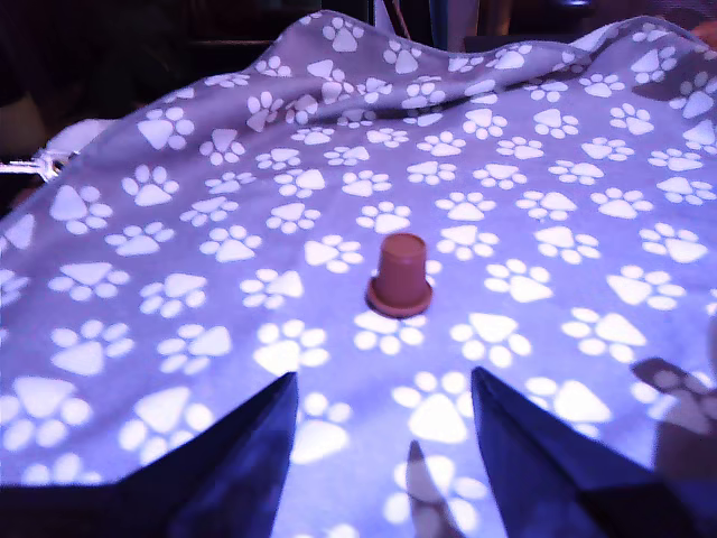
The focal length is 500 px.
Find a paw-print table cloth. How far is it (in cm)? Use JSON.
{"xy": [193, 263], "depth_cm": 26.8}
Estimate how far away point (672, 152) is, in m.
0.343
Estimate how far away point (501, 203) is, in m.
0.304
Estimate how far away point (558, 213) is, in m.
0.293
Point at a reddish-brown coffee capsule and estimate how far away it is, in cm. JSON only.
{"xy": [399, 291], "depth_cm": 22.5}
